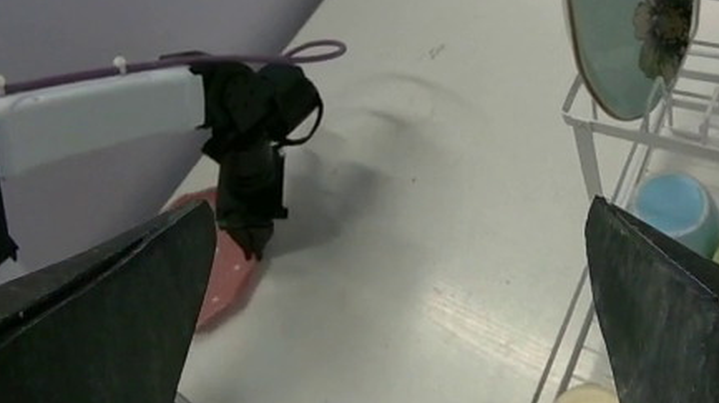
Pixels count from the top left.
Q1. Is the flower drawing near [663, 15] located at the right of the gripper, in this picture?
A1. Yes.

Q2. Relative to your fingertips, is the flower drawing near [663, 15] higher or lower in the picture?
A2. Higher.

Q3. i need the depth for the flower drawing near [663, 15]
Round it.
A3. 0.48 m.

